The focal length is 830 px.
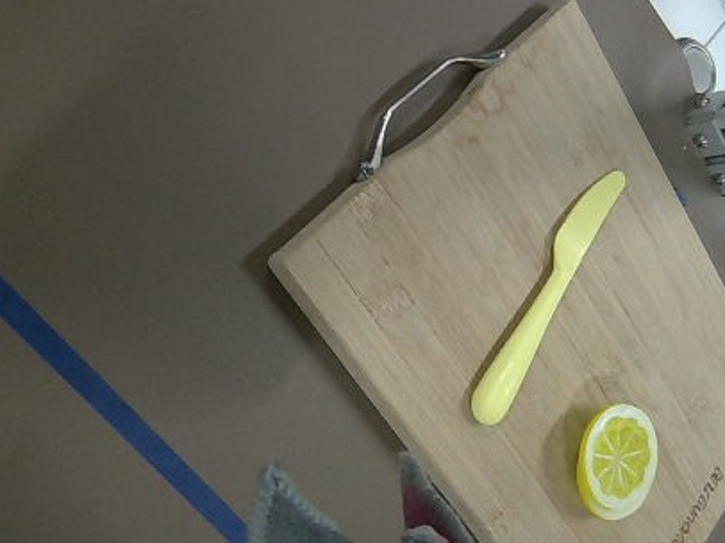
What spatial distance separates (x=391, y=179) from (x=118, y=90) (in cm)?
12.6

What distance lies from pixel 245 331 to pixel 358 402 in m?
0.07

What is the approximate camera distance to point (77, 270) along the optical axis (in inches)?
13.23

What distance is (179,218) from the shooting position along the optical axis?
14.06 inches

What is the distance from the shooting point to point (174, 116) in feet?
1.17

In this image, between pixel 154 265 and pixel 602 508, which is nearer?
pixel 154 265

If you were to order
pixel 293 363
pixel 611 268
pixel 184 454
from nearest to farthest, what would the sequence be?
pixel 184 454
pixel 293 363
pixel 611 268

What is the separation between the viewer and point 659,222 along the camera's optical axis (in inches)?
19.47

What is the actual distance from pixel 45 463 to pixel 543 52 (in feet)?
1.03

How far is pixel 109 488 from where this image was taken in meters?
0.34

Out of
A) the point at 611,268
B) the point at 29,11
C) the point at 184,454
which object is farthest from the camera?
the point at 611,268

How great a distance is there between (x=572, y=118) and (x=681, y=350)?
0.17 m

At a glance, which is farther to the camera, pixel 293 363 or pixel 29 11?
pixel 293 363

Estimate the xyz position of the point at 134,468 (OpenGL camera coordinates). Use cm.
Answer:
(-9.2, -8.0, -34.7)

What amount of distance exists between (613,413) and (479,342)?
0.09m

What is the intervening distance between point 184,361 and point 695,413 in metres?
0.33

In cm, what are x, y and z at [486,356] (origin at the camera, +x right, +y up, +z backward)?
(6.4, -4.4, -42.2)

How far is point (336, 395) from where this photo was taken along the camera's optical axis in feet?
1.30

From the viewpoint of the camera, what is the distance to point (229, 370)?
0.37 m

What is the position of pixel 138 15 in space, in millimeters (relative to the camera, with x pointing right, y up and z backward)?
(-92, 105, -349)

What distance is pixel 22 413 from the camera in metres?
0.33

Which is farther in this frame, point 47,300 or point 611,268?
point 611,268

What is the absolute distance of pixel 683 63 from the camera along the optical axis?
0.53m
